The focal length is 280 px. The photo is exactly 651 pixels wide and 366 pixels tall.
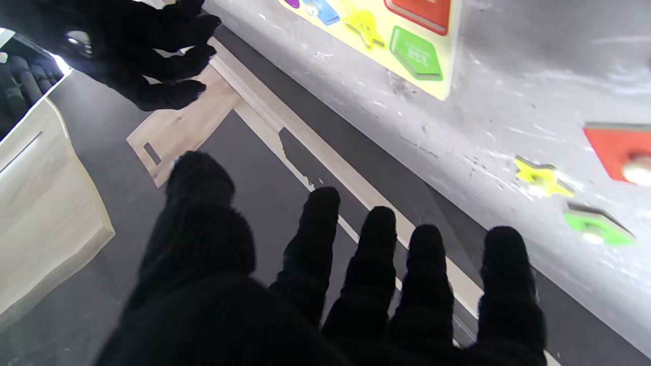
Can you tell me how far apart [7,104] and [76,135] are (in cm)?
249.3

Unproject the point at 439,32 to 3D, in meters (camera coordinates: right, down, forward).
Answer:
(0.065, -0.085, 0.161)

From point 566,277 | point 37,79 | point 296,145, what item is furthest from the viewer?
point 37,79

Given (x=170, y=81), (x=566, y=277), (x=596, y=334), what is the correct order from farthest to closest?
1. (x=596, y=334)
2. (x=566, y=277)
3. (x=170, y=81)

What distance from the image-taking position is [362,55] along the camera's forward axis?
0.247 metres

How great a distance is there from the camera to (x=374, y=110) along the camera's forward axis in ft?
1.098

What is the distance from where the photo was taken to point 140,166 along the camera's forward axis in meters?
0.610

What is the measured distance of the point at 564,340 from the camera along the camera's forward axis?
378 mm

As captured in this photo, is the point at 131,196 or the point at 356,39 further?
the point at 131,196

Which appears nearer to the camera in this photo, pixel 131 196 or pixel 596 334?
pixel 596 334

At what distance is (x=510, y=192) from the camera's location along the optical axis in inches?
9.87

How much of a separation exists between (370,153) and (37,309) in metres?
0.750

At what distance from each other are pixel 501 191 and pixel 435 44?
0.537ft

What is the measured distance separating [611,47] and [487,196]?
0.210 metres

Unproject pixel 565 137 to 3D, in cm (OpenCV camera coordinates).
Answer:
(13.5, -2.4, 15.6)

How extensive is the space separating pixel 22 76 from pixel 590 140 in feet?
11.759

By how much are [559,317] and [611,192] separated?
315mm

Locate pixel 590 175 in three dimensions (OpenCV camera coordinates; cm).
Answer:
(15.7, -0.2, 16.4)

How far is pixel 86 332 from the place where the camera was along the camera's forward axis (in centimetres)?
52.8

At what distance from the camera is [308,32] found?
29.2 centimetres

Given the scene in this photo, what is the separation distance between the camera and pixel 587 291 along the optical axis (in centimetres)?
29.7

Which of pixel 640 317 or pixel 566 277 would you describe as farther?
pixel 566 277

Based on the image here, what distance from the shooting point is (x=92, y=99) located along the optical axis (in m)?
0.695
